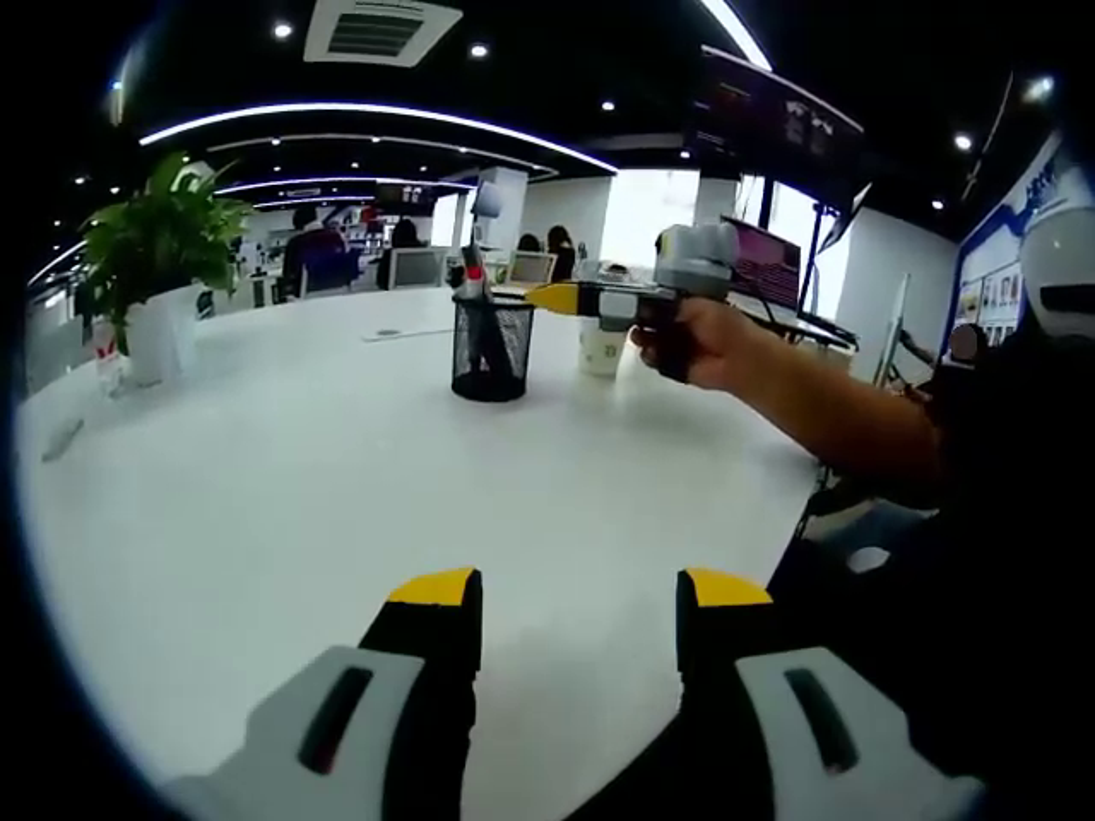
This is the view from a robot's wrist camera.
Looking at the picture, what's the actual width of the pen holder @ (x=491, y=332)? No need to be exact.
8 centimeters

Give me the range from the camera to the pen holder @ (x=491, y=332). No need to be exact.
33 centimeters

